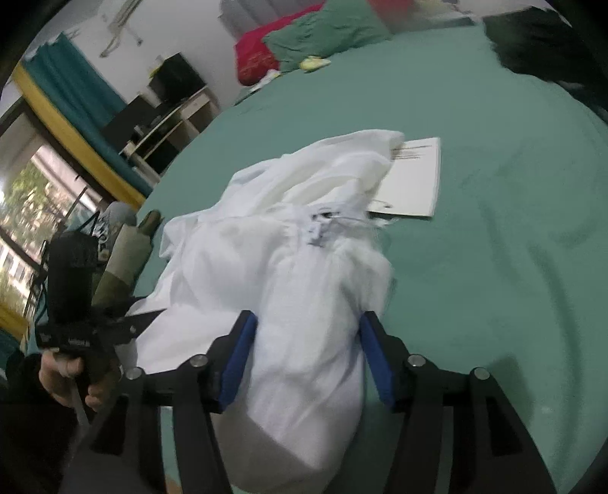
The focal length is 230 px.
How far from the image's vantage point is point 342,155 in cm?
18.9

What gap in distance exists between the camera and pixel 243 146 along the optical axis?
41.4 cm

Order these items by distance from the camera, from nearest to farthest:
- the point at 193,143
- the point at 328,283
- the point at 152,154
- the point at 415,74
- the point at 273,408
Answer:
the point at 273,408, the point at 328,283, the point at 415,74, the point at 193,143, the point at 152,154

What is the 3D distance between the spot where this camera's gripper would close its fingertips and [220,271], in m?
0.061

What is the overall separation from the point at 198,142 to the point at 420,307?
0.996m

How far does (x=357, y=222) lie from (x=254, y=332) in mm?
84

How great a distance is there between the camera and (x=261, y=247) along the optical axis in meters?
0.127

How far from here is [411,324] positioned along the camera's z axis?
10.7 cm

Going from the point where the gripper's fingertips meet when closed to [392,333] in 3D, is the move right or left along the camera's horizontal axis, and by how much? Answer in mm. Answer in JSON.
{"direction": "right", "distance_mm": 43}

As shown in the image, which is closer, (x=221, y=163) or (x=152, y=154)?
(x=221, y=163)

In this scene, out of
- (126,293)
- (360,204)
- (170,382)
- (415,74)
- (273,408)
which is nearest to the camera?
(170,382)

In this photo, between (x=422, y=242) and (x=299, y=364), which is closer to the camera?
(x=299, y=364)

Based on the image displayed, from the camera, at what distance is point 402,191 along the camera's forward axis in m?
0.156

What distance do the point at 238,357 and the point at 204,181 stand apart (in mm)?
426

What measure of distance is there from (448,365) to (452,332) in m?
0.016

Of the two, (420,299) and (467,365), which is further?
(420,299)

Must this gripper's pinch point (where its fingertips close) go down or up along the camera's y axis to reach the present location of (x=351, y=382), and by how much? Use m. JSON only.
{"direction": "down", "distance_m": 0.024}

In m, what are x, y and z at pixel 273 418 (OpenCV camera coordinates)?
(-0.015, 0.072, 0.083)

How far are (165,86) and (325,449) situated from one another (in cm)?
230.6

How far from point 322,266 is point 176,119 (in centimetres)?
197.1

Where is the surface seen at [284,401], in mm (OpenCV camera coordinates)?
(-10, 64, 86)

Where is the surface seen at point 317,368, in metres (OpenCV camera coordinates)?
(0.004, 0.049, 0.092)

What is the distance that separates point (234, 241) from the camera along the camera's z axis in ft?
0.444

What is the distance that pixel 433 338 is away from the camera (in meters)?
0.097

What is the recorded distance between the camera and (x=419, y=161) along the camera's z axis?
0.163m

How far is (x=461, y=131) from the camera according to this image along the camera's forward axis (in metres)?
0.156

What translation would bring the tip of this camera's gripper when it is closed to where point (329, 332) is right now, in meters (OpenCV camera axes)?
(0.008, -0.002, -0.031)
